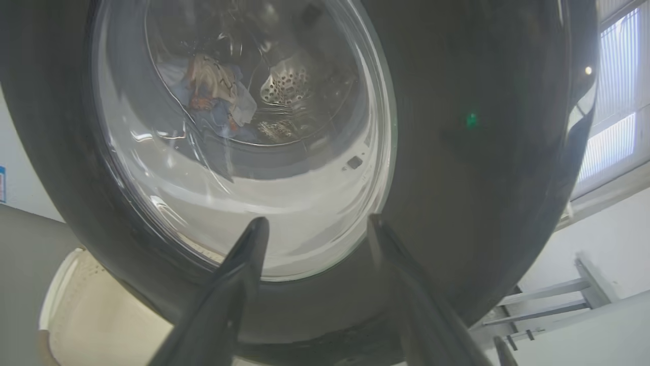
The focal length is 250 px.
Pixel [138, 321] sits 45.0 centimeters from the camera.
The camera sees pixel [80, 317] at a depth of 39.2 centimeters.
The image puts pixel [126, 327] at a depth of 43.3 centimeters.
